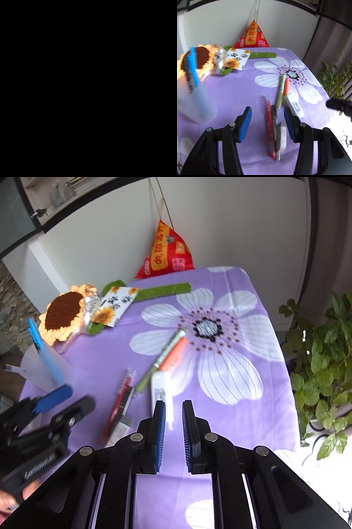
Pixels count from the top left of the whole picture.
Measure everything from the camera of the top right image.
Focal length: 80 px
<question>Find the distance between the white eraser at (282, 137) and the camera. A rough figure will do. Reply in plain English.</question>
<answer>14 centimetres or so.</answer>
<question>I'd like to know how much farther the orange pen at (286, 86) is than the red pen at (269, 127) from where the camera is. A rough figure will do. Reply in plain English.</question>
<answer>It's 7 centimetres farther away.</answer>
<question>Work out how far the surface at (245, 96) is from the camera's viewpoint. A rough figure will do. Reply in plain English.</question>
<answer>The surface at (245, 96) sits about 20 centimetres away.</answer>
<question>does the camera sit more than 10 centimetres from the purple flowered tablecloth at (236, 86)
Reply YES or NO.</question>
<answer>YES</answer>
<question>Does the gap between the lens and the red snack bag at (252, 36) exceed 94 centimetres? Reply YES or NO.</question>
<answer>NO</answer>
